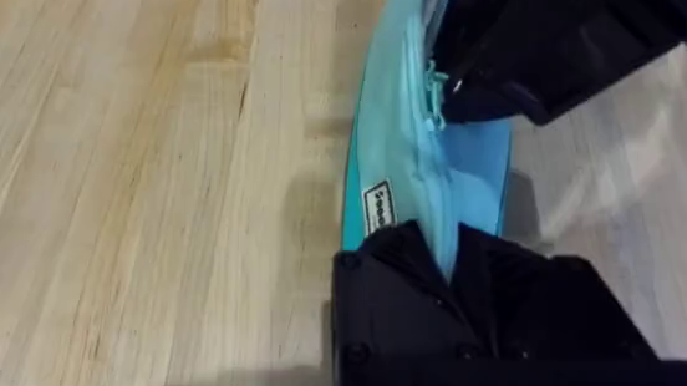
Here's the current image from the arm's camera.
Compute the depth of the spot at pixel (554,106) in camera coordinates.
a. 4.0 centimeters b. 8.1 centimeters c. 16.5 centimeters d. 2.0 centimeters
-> c.
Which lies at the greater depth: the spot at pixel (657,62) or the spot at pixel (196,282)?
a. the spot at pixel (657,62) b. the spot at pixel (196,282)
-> a.
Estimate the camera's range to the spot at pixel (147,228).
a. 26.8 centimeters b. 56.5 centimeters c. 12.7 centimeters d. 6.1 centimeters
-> a.
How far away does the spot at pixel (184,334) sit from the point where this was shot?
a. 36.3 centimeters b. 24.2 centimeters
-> b.
